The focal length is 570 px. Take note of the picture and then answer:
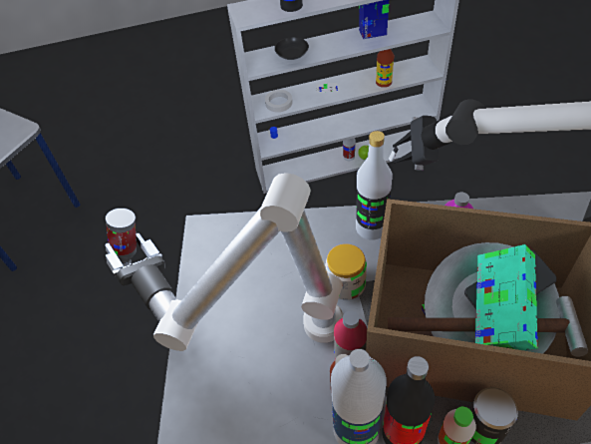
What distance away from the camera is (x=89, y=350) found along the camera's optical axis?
210.7 centimetres

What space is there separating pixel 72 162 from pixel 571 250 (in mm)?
2288

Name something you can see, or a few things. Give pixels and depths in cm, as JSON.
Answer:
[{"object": "bottle", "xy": [350, 334], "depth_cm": 106.8}, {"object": "jar", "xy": [348, 269], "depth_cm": 120.1}]

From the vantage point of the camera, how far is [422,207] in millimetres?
1140

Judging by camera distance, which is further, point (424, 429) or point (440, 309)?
point (440, 309)

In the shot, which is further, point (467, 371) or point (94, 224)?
point (94, 224)

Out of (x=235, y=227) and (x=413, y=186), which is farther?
(x=413, y=186)

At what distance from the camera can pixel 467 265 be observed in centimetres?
112.8

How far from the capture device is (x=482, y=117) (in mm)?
1133

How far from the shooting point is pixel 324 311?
1116mm

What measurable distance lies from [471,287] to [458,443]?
274mm

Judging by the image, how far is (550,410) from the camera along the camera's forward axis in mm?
1069

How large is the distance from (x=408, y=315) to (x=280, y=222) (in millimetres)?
452

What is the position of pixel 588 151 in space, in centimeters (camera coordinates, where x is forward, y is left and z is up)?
(254.8, -129.8, 31.4)

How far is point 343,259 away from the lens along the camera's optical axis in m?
1.217

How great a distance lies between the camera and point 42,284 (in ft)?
7.557

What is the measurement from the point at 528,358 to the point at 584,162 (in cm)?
186.8

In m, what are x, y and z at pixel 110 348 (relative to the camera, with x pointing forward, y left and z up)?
(2.106, 0.680, -0.464)
